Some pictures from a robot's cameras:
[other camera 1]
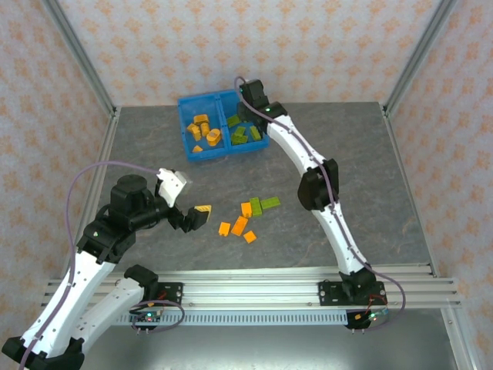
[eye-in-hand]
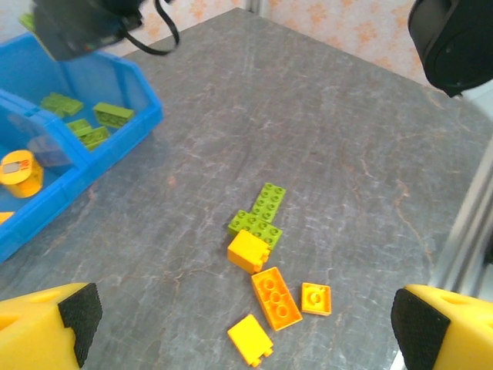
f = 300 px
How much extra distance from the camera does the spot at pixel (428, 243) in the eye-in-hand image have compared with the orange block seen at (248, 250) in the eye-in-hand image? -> Approximately 5.9 cm.
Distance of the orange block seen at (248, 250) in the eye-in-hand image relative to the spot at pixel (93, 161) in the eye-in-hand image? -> They're about 23.4 cm apart.
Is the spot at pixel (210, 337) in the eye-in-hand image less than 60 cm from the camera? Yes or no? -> Yes.
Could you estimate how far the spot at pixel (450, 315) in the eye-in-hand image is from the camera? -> Around 7.0 cm.
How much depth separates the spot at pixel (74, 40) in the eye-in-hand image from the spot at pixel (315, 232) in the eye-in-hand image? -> 9.7 cm more distance.
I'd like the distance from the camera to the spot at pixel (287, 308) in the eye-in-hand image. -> 33.1 cm, roughly.
